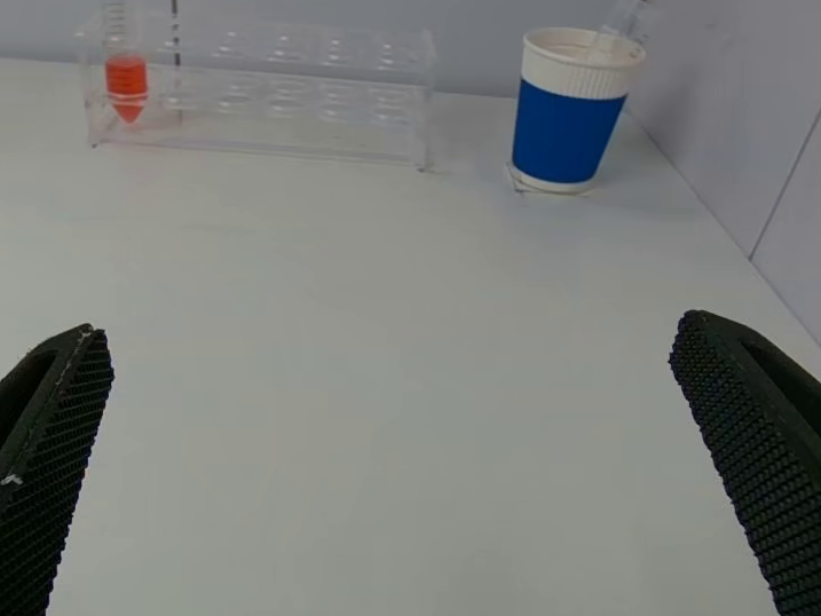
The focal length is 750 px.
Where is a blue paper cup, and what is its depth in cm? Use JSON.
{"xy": [575, 78], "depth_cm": 45.6}
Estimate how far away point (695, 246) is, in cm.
46.5
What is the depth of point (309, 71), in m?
0.668
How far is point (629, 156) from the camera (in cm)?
57.8
